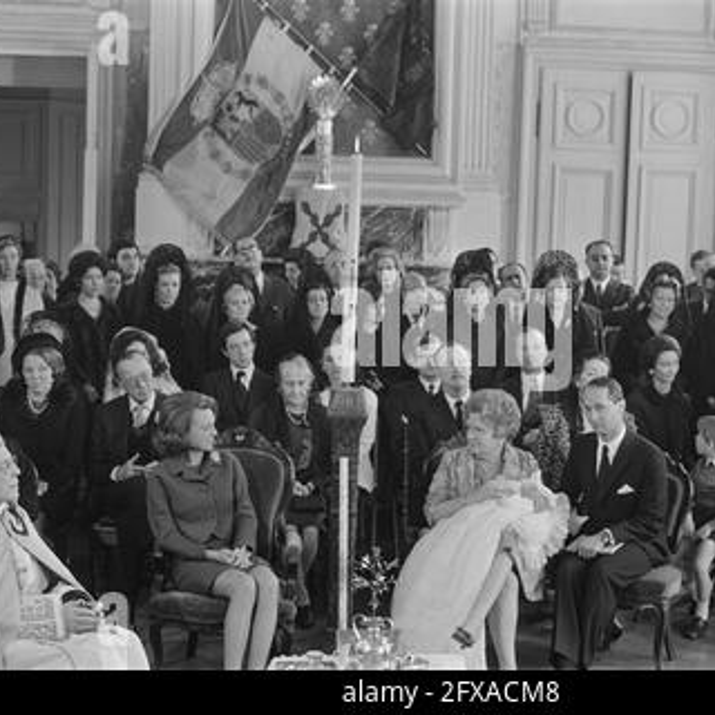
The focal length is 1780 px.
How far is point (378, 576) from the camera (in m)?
7.30
